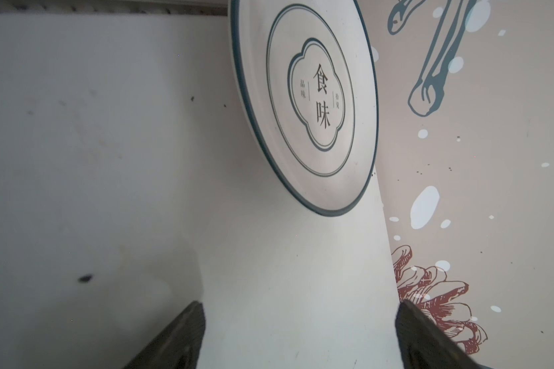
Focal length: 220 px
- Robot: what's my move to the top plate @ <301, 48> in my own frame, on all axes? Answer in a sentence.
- Go 0.4 cm to the right, 9.5 cm up and 11.0 cm forward.
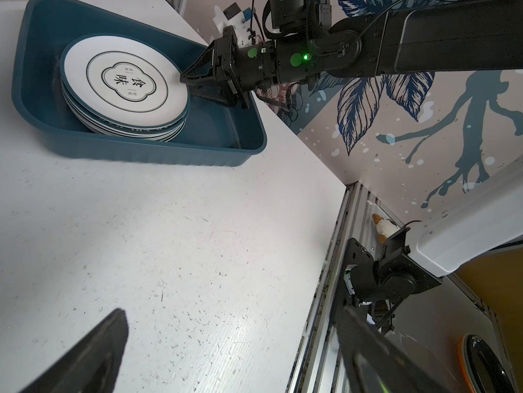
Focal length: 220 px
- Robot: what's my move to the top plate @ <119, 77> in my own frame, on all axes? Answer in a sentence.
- Go 17.4 cm to the left, 8.3 cm up and 32.9 cm forward.
